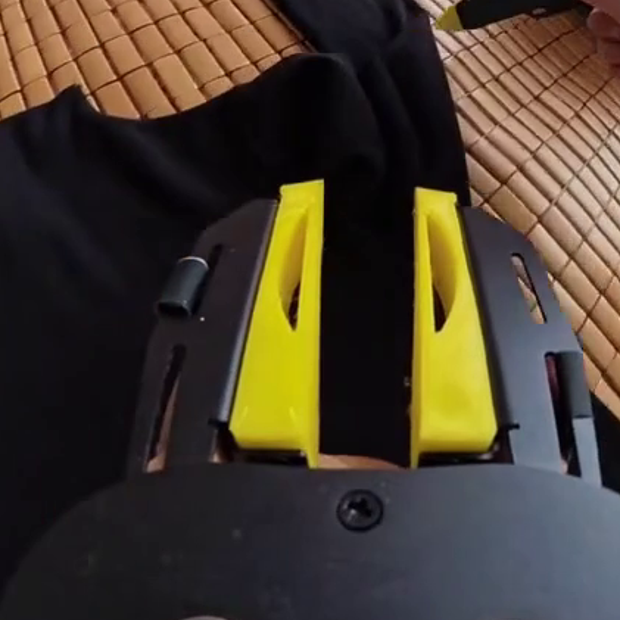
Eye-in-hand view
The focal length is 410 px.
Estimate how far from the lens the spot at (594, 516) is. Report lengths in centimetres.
Around 5.0cm
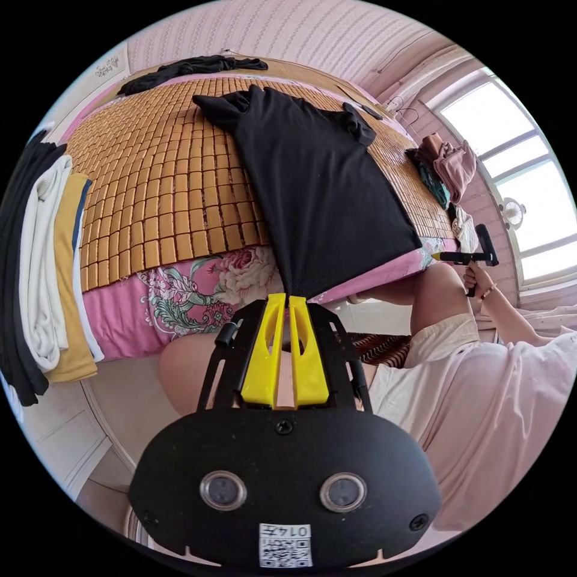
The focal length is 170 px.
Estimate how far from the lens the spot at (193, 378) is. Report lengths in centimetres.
Around 18.2cm
